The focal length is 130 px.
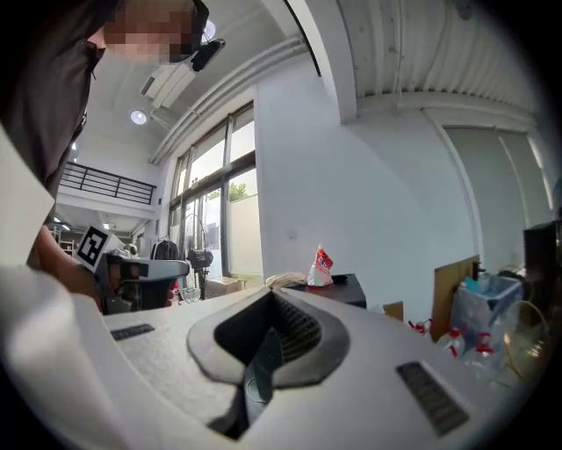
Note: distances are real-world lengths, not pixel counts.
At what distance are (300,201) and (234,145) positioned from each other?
2.153 metres

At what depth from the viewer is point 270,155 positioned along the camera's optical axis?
1623 millimetres

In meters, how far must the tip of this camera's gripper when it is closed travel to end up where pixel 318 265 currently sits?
0.717

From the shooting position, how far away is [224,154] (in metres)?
2.516

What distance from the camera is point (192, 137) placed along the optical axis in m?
3.199

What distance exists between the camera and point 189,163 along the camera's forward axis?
131.18 inches

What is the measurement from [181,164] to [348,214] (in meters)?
5.072

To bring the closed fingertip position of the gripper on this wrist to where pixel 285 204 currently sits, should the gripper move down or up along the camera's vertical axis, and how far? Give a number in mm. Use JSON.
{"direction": "up", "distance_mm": 279}

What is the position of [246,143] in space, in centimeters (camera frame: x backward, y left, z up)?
(-234.8, 57.8, 159.5)

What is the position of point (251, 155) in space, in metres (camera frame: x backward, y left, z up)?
(-2.139, 0.420, 1.211)

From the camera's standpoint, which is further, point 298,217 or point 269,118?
point 269,118

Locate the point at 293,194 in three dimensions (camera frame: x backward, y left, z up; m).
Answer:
(-1.416, -0.195, 0.328)

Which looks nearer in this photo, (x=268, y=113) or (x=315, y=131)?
(x=315, y=131)

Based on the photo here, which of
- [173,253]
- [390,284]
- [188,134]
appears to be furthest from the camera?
[188,134]

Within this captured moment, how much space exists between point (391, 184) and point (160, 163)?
21.527 feet

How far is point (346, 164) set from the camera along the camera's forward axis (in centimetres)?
118.4

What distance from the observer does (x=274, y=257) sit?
1.430 m

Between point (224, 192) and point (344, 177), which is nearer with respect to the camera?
point (344, 177)

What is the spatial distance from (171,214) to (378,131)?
200.30 inches

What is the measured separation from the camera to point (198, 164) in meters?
3.095

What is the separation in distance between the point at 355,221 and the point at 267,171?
45.73 inches

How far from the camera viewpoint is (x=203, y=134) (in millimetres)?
3220

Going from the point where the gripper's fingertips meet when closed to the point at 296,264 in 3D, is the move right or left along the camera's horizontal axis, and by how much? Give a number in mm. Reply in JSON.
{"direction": "right", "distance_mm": 216}

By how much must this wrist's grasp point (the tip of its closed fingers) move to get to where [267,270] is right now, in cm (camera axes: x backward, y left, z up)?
(-134.2, 8.7, -45.8)

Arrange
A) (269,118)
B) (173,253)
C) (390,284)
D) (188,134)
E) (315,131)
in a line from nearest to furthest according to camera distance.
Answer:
(390,284) < (315,131) < (269,118) < (173,253) < (188,134)

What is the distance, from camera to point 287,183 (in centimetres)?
146.5

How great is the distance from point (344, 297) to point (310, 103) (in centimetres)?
221.6
